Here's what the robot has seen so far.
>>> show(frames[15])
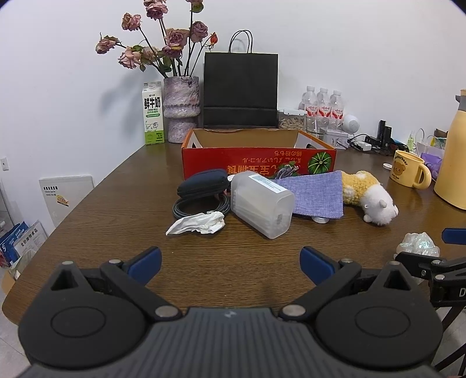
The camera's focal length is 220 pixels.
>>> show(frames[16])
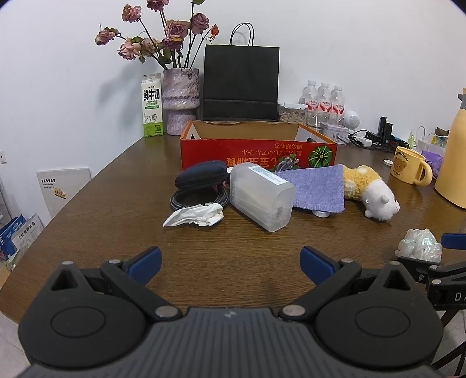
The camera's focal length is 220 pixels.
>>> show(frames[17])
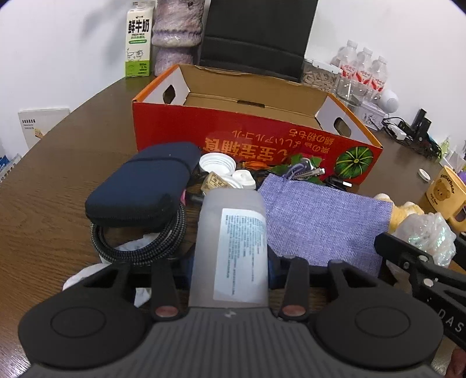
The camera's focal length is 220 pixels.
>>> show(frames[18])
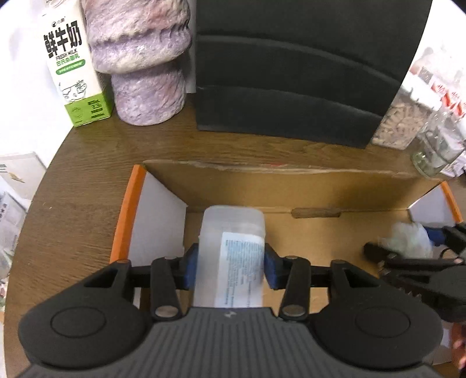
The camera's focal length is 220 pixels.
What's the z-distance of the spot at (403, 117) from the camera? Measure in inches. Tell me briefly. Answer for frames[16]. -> 31.6 in.
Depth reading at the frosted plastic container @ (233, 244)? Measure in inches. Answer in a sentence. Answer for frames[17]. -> I'd estimate 4.3 in.
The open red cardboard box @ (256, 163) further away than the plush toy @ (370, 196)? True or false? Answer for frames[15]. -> True
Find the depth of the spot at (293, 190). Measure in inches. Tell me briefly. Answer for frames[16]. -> Looks like 10.1 in.
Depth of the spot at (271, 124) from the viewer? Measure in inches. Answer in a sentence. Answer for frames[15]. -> The camera is 28.6 in from the spot at (271, 124).
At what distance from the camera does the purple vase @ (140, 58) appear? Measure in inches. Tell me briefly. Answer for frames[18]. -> Somewhere near 7.3 in.
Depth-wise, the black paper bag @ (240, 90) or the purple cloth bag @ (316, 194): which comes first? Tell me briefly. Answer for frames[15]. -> The purple cloth bag, I think.
